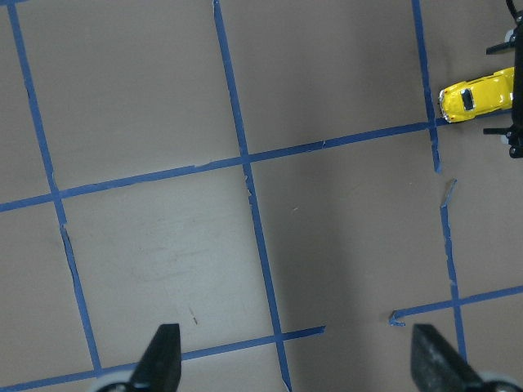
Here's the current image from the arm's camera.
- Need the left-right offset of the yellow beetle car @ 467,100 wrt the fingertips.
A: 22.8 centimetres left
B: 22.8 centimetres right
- B: 22.8 centimetres right
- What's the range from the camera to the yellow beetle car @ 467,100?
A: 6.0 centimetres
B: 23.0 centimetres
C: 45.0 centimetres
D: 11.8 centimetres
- C: 45.0 centimetres
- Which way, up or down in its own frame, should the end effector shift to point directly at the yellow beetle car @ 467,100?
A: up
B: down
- A: up
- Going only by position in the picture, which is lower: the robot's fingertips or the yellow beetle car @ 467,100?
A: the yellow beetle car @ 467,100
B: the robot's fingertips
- B: the robot's fingertips
